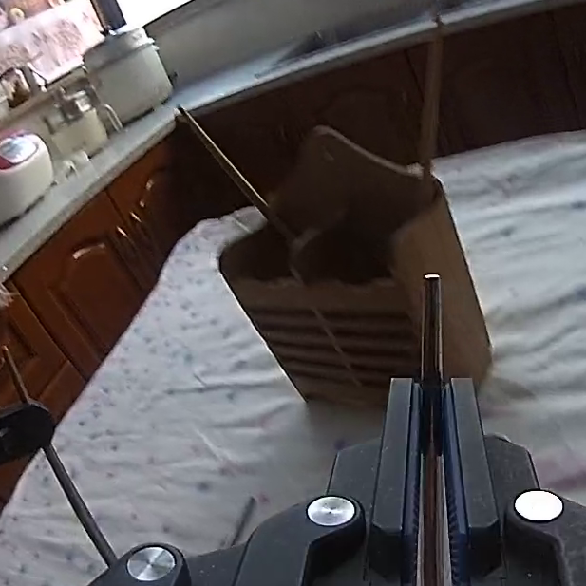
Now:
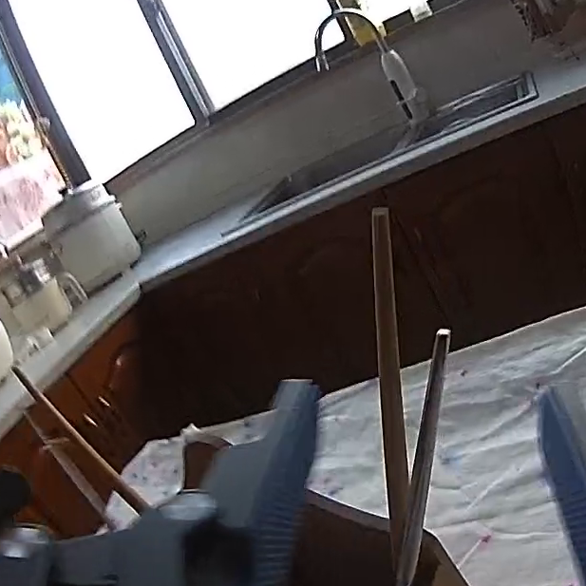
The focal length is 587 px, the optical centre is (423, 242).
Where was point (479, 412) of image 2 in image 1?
[467, 195]
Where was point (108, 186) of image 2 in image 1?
[147, 30]
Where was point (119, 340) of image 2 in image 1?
[151, 165]
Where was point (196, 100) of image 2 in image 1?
out of view
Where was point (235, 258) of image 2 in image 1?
[264, 98]
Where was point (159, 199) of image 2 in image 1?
[193, 44]
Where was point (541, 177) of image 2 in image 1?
[544, 57]
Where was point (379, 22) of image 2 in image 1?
out of view
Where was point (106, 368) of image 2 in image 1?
[139, 189]
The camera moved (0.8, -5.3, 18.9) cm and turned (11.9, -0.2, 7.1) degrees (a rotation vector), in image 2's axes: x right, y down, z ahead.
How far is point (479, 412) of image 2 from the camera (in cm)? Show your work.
In image 1: (467, 195)
Lens distortion: too large to triangulate
Depth ≈ 42.1 cm
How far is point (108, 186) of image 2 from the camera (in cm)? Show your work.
In image 1: (147, 30)
Lens distortion: too large to triangulate
Depth ≈ 202.7 cm
